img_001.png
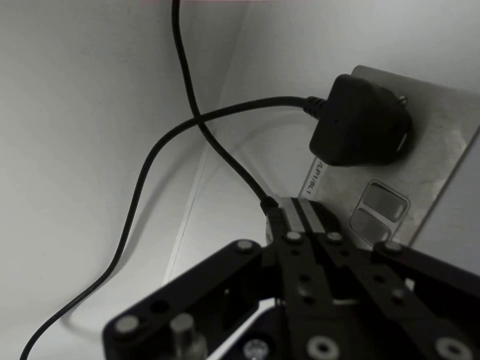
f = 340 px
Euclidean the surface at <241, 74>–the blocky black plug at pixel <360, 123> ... 0.18 m.
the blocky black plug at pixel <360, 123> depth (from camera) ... 0.18 m.
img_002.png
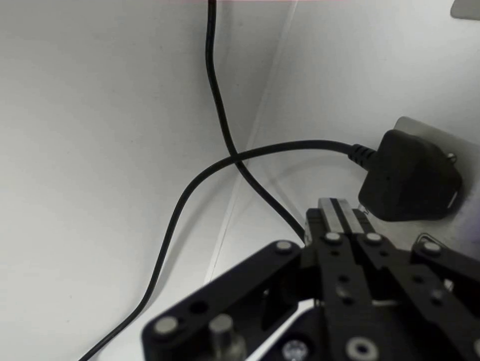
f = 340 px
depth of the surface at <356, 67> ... 0.25 m.
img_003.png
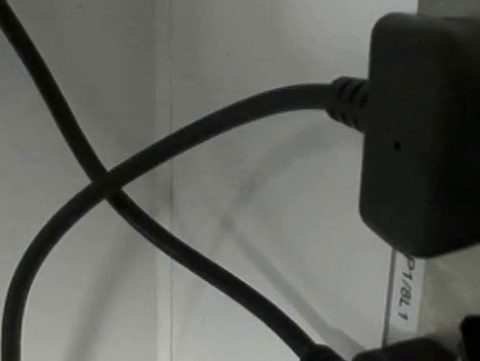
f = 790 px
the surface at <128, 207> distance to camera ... 0.29 m.
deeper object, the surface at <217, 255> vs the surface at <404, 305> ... The surface at <217, 255>.
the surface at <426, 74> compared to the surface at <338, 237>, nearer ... The surface at <426, 74>.
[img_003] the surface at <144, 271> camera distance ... 0.36 m.
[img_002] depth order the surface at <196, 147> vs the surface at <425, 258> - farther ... The surface at <196, 147>.
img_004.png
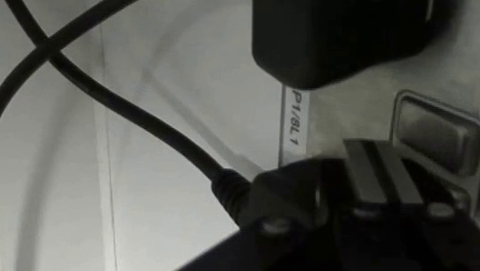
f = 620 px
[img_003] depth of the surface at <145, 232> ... 0.28 m.
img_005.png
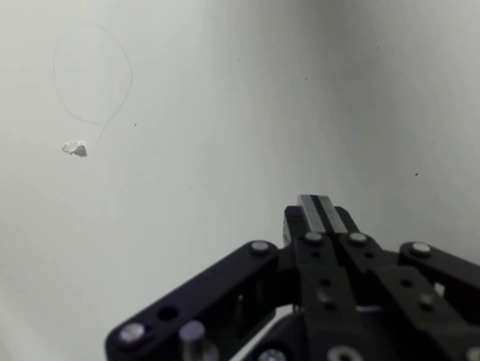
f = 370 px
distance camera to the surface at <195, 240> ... 0.36 m.
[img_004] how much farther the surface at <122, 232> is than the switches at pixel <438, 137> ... 0.22 m.
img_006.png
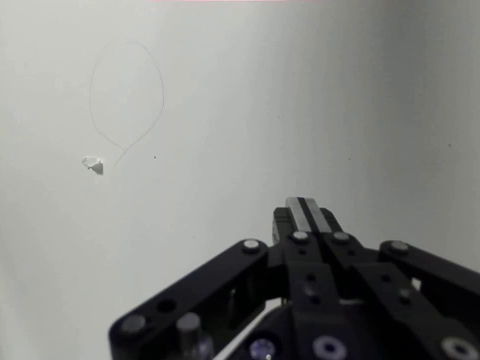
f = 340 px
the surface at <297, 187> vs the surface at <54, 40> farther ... The surface at <54, 40>.
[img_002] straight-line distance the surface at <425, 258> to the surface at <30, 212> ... 0.31 m.
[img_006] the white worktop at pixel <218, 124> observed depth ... 0.29 m.
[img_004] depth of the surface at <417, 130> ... 0.16 m.
